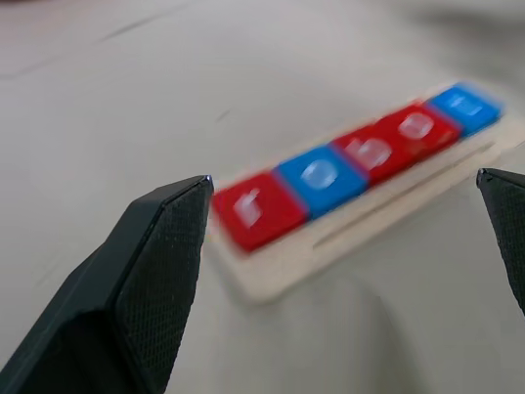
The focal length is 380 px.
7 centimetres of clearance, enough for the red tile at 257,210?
yes
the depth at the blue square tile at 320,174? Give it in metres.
approximately 0.171 metres
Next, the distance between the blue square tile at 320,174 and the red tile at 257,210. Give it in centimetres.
approximately 3.3 centimetres
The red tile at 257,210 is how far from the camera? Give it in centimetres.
approximately 15.5 centimetres
